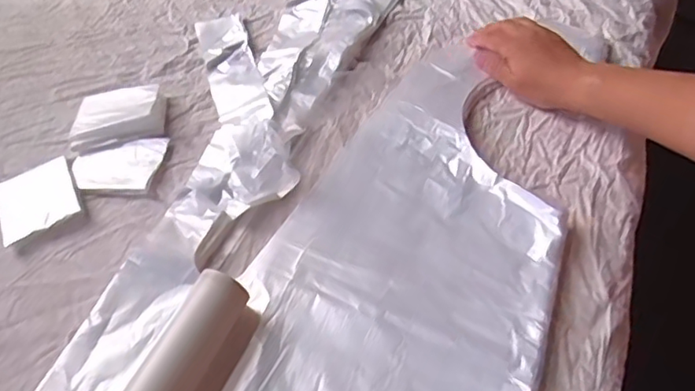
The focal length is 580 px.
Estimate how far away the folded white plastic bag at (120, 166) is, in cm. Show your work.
Endpoints: (71, 166), (163, 160)
True size: about 8.6 cm
Apparent size = sqrt((163 - 71)^2 + (166 - 160)^2) = 92 px
Distance = focal length * true size / apparent size = 580 * 8.6 / 92 = 54.2 cm
